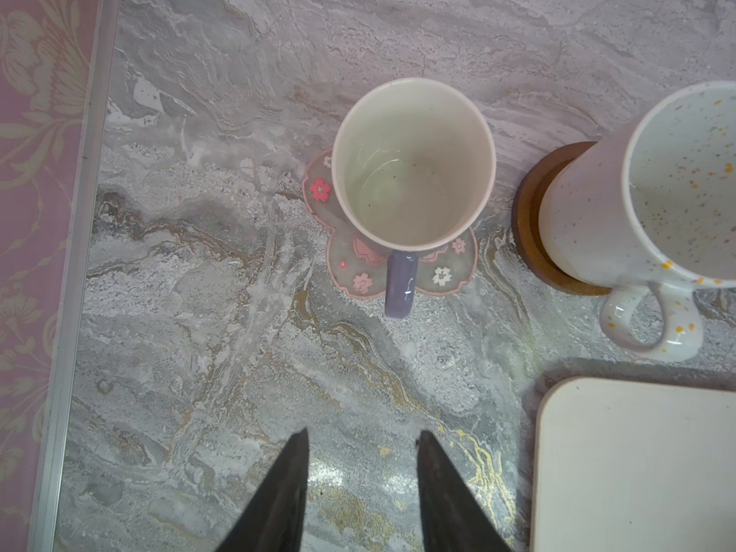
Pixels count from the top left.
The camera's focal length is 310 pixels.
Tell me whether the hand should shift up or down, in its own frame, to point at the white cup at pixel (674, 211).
Up
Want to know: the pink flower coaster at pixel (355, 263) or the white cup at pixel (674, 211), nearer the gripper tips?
Nearer: the pink flower coaster
